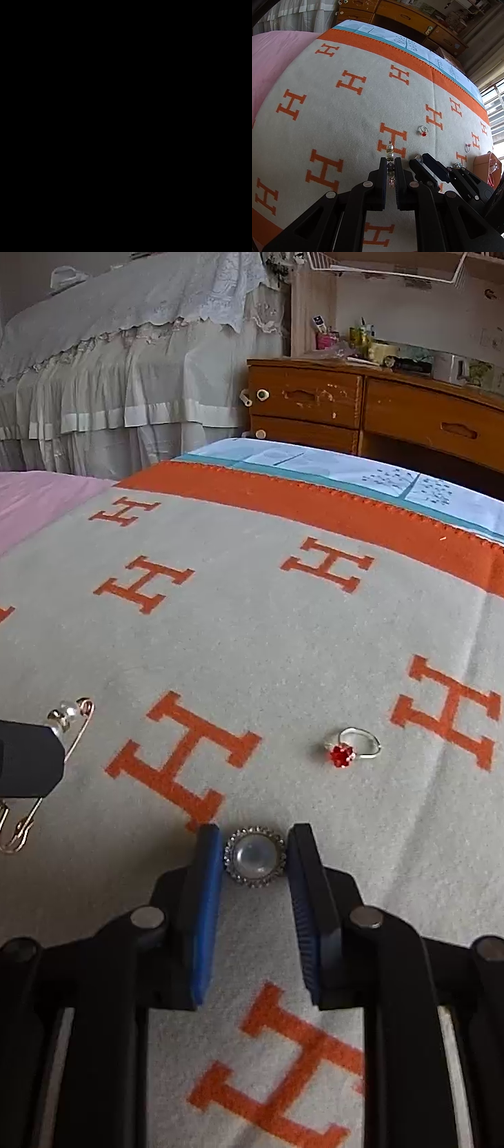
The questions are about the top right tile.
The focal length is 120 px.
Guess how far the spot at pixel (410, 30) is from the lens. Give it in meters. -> about 0.769 m
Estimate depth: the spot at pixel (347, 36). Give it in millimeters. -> about 250 mm
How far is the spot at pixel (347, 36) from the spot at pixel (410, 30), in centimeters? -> about 86.4 cm
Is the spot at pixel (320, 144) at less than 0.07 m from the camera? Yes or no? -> no
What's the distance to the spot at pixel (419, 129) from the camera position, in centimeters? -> about 20.1 cm
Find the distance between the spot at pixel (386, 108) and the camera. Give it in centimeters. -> about 19.7 cm
